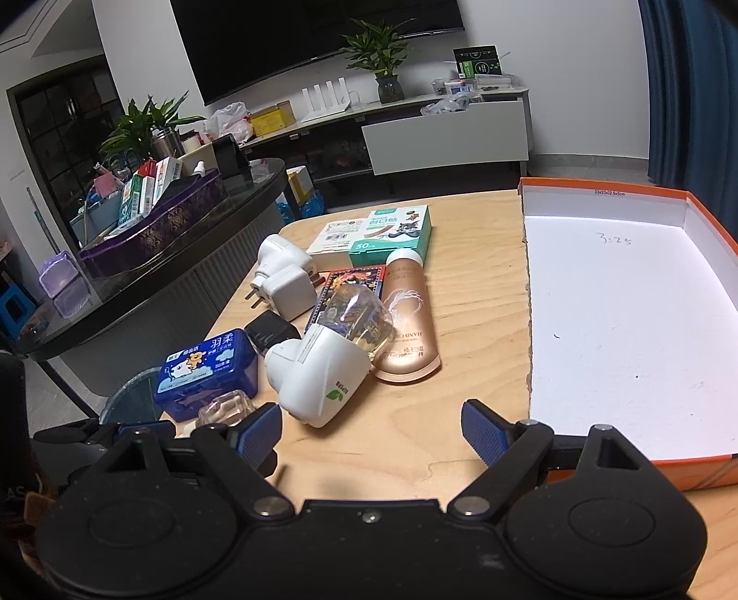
Is point <145, 350> more distant from the camera than 0.9 m? Write 1 for yes and 0 for no. -> 0
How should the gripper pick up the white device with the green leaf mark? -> Grip it gently by its white plastic body and avoid squeezing the clear part attached to it.
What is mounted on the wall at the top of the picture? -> It is a large black flat-screen TV.
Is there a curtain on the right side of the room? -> Yes, a dark blue curtain hangs on the right.
